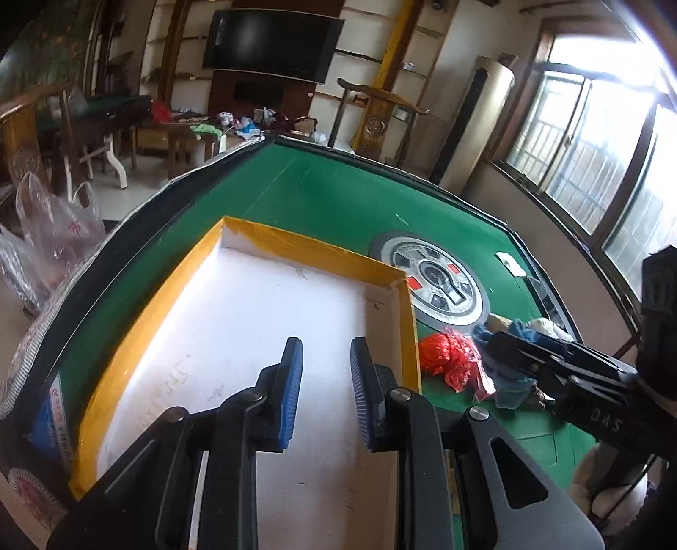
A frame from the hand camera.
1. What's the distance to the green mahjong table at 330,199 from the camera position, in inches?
18.5 in
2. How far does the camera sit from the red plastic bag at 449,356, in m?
0.235 m
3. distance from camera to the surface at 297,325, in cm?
24.7 cm
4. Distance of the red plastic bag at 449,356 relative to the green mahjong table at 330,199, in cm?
34.5 cm
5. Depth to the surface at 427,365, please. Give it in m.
0.237 m
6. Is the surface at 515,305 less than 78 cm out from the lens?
yes
